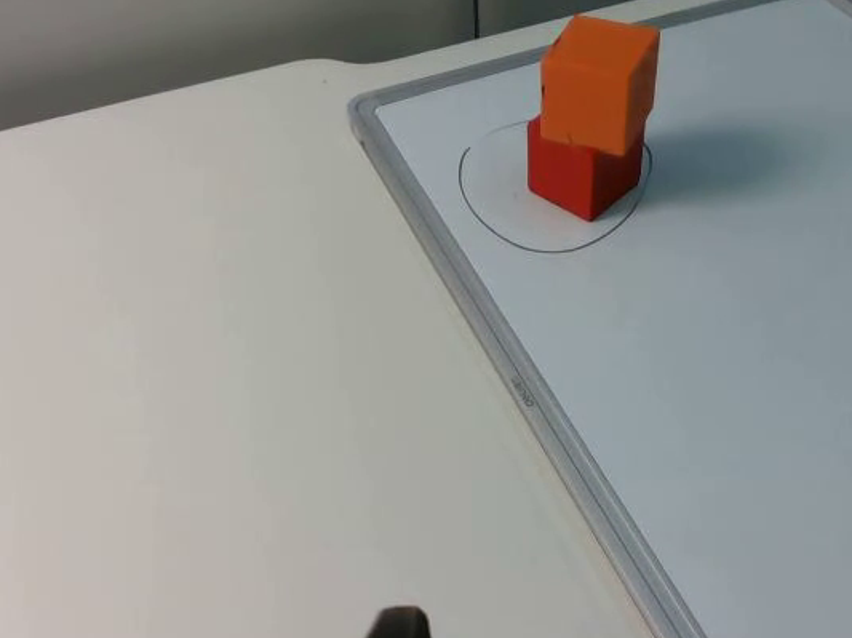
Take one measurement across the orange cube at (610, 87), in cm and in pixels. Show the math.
Real size ≈ 6.2 cm
Opposite edges: (543, 76), (653, 94)
Size in the image = √((653 - 543)² + (94 - 76)²) = 111 px
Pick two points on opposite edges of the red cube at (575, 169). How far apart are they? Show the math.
Real size ≈ 6.8 cm
Opposite edges: (527, 163), (638, 179)
Size in the image = √((638 - 527)² + (179 - 163)²) = 112 px
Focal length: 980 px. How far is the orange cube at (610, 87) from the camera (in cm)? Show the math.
Distance from the camera = focal length × real size / size in the image = 980 × 6.2 / 111 = 54.7 cm
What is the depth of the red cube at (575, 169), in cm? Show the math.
Distance from the camera = focal length × real size / size in the image = 980 × 6.8 / 112 = 59.5 cm
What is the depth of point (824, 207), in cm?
58.9
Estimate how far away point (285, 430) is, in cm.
49.9
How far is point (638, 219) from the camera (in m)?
0.588
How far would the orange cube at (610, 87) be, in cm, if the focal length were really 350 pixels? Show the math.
Distance from the camera = focal length × real size / size in the image = 350 × 6.2 / 111 = 19.5 cm
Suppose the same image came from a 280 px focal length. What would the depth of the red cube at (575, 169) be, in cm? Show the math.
Distance from the camera = focal length × real size / size in the image = 280 × 6.8 / 112 = 17.0 cm
